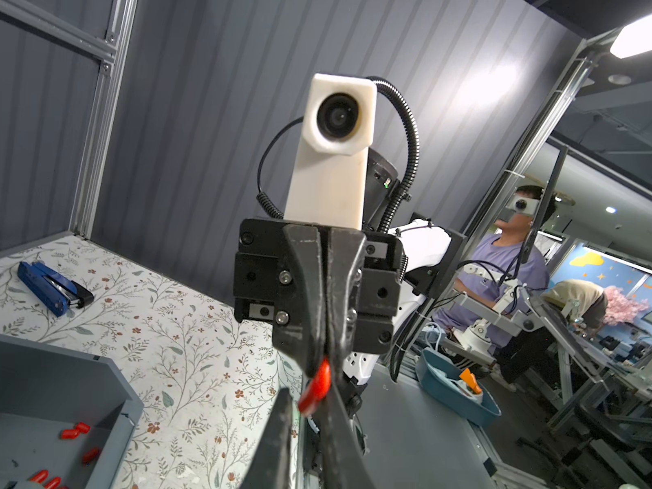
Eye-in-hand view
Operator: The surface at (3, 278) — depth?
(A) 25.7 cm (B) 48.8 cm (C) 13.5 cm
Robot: B
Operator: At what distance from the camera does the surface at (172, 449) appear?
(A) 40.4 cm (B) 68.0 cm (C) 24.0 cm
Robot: A
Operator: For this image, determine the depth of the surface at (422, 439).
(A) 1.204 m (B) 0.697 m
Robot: B
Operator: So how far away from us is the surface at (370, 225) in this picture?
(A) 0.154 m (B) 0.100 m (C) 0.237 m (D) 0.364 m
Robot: C
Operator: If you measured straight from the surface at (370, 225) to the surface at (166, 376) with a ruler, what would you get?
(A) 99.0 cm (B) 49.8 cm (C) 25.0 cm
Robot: B
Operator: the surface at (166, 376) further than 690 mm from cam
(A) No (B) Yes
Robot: A
